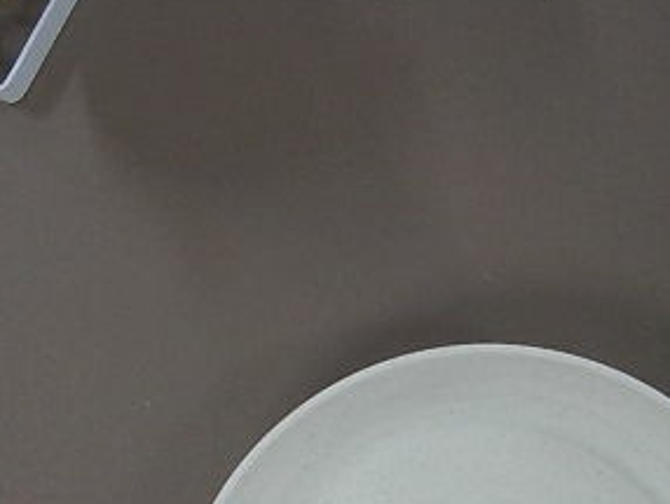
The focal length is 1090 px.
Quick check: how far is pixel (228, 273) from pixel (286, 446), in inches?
approximately 2.7 in
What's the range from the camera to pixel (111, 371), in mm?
approximately 377 mm
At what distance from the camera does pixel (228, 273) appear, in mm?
approximately 379 mm
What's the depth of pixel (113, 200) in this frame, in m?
approximately 0.386 m
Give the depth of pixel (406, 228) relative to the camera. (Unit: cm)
approximately 37.6 cm
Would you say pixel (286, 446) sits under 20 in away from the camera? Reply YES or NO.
YES
